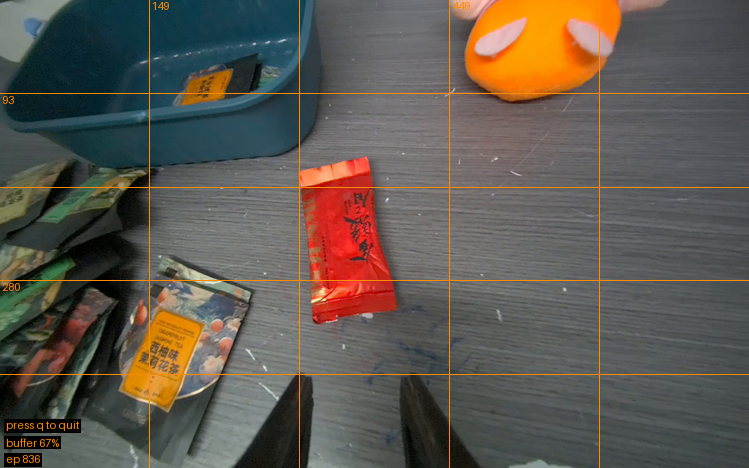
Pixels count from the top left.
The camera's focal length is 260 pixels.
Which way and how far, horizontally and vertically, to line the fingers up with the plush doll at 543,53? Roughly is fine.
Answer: 11 cm right, 11 cm up
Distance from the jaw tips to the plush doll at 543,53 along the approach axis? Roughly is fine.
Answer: roughly 13 cm
